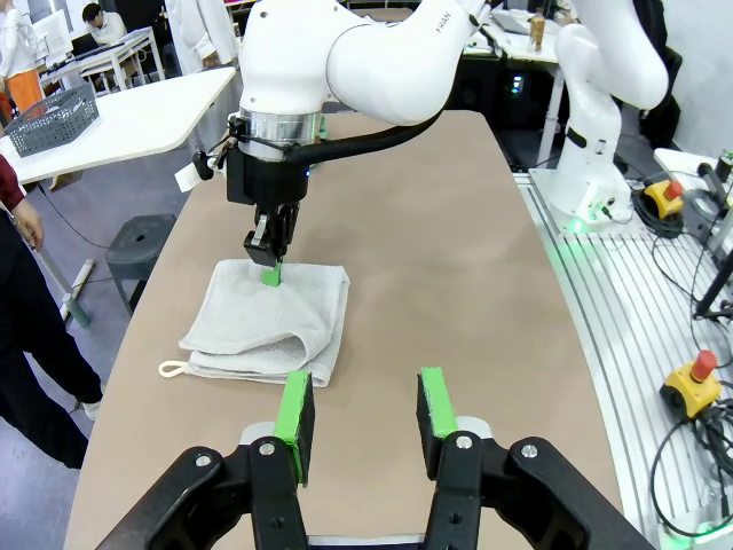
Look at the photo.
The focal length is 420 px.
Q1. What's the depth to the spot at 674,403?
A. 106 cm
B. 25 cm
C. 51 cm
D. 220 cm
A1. C

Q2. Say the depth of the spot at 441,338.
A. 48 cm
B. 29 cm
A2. A

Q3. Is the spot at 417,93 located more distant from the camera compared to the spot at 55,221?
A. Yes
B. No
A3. B

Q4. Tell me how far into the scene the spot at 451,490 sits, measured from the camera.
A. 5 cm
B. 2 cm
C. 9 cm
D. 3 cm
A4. C

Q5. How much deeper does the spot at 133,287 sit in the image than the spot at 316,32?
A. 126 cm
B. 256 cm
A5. A

